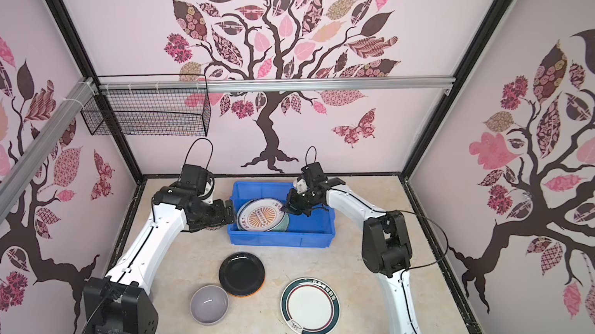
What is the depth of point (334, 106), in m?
1.041
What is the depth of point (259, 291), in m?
0.901
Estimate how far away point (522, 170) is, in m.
0.726
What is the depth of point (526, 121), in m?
0.712
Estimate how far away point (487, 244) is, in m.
0.845
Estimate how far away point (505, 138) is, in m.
0.778
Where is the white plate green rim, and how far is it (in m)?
(310, 307), 0.869 m
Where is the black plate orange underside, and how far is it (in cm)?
(241, 274), 92.9 cm
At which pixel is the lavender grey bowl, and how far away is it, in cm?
(209, 304), 86.9 cm
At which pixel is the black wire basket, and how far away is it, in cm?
(112, 112), 99.1 cm
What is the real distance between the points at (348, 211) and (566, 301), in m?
0.512
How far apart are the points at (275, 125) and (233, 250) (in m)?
0.503
